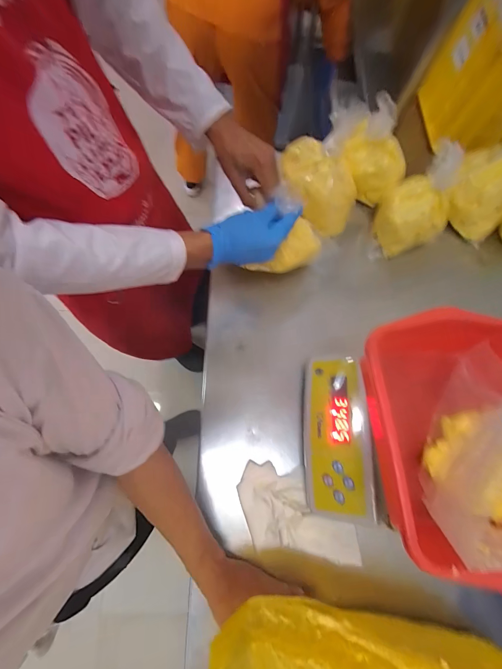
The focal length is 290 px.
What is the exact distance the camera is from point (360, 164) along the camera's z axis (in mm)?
623

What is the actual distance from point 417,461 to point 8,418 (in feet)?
1.503

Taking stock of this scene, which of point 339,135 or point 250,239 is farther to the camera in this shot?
point 339,135

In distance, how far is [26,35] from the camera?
0.917ft

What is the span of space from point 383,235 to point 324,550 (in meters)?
0.606

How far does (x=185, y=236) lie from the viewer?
0.386m

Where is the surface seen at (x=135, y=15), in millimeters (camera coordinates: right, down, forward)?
(-148, -409, 373)

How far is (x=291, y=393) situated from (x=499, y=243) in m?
0.605

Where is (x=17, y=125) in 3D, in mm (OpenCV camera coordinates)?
(-228, -204, 284)

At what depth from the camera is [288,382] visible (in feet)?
1.861

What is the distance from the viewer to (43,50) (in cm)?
29.9

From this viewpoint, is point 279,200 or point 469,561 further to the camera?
point 279,200

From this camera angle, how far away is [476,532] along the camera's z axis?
310 mm

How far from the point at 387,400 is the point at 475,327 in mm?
153

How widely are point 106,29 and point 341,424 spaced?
0.664 metres

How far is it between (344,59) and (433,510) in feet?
5.613

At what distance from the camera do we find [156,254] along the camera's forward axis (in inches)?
13.63

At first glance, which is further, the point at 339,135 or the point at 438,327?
the point at 339,135

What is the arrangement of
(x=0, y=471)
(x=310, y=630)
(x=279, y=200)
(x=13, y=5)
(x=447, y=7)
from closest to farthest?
(x=0, y=471) → (x=13, y=5) → (x=310, y=630) → (x=279, y=200) → (x=447, y=7)

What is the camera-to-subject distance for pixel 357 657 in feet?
1.000

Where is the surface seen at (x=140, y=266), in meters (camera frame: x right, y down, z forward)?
(-0.129, -0.079, 0.339)

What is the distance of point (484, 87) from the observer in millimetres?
750

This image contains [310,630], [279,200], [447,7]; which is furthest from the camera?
[447,7]
